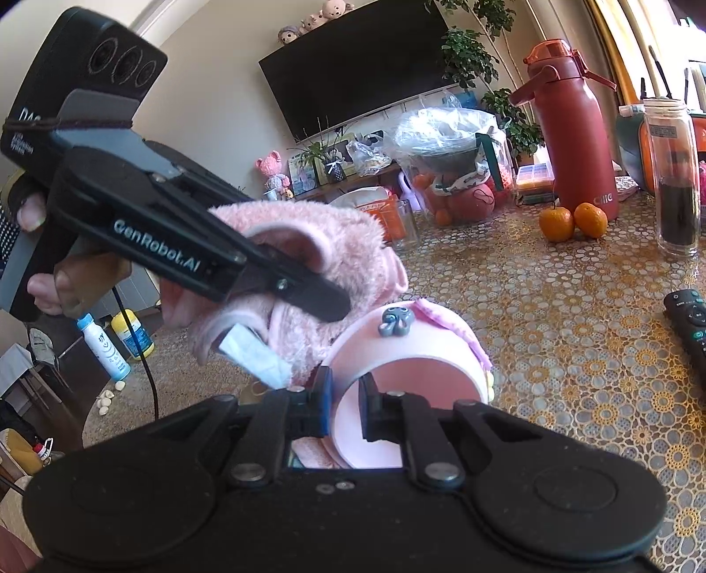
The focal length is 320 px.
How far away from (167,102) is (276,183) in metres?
1.404

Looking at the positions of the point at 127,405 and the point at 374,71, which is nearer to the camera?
the point at 127,405

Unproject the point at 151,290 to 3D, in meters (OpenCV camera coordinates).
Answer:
(-2.068, -0.107, 3.057)

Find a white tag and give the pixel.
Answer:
(260, 357)

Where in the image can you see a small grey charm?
[395,322]

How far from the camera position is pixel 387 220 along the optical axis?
59.3 centimetres

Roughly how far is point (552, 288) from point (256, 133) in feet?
7.849

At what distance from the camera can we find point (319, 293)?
0.453ft

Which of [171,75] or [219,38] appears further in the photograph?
[171,75]

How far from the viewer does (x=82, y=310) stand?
0.431 feet

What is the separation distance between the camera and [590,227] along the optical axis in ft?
1.079

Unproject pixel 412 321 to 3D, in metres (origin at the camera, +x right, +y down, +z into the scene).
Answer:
(0.031, 0.010, 0.153)

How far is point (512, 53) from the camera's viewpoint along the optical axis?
3.994 ft

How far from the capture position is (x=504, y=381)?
234mm

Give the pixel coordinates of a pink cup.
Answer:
[411,362]

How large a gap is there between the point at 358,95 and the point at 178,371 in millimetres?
1881

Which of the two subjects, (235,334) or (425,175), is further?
(425,175)

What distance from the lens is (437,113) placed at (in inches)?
19.34

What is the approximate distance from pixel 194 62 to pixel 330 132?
54.48 inches

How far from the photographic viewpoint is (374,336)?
0.149 metres
